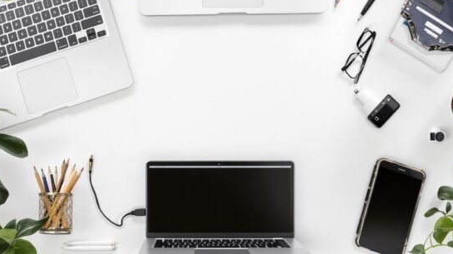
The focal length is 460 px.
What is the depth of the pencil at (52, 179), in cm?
106.2
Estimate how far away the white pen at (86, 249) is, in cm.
106.7
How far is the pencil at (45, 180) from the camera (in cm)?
105.9
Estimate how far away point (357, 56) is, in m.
1.079
